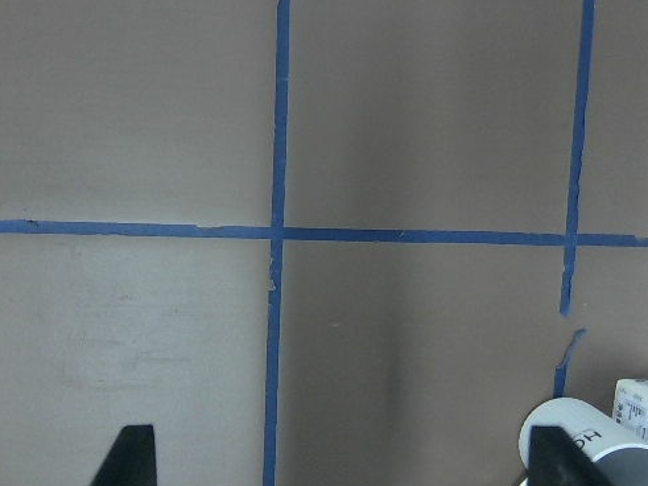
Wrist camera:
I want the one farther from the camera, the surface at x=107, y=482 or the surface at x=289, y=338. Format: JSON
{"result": "surface at x=289, y=338"}
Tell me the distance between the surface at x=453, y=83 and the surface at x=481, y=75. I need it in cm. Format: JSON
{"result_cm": 2.3}
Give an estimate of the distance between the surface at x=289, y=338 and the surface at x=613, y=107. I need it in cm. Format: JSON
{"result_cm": 32.0}
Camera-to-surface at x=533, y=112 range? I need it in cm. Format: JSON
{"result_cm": 49.6}
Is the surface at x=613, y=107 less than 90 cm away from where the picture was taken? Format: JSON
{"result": true}
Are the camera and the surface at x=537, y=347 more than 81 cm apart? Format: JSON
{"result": false}
